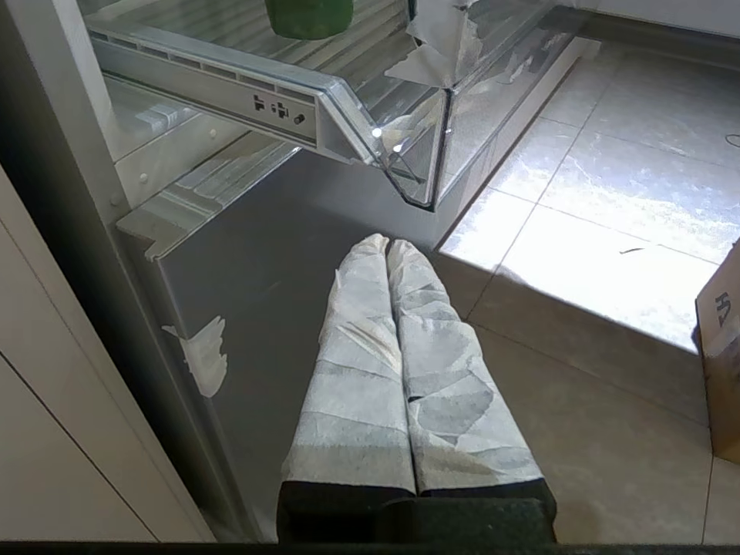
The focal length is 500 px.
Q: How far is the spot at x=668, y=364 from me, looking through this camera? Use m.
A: Approx. 1.23 m.
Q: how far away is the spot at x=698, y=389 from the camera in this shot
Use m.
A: Approx. 1.19 m.
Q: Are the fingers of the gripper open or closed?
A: The gripper is closed, with its two fingers together.
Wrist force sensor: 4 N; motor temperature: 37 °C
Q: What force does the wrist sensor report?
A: 4 N
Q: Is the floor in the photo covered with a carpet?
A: No
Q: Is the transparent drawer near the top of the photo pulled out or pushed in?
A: Pulled out
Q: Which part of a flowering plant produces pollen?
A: The anther
